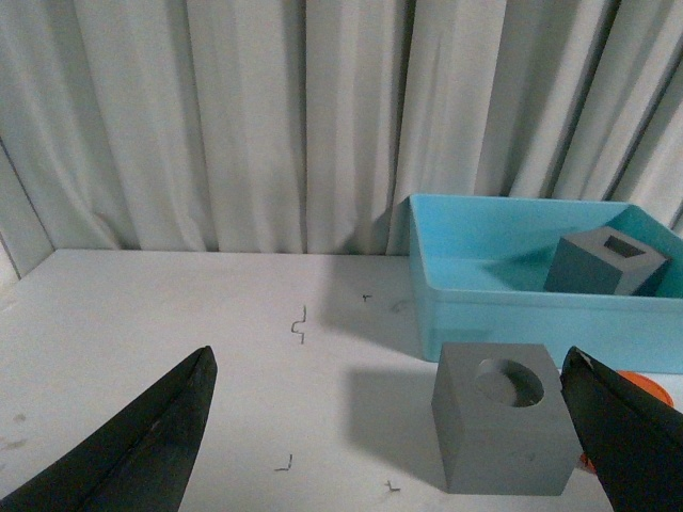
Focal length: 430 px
How far does the spot at column 562, row 270 lie from the point of view of this shot (millimetres)? Number only.
542
distance the spot at column 197, row 438 and the spot at column 590, row 121
Use millimetres. Number only.
608
From where this photo was taken, how far away is the spot at column 170, row 290 (millimetres)? Number only.
574
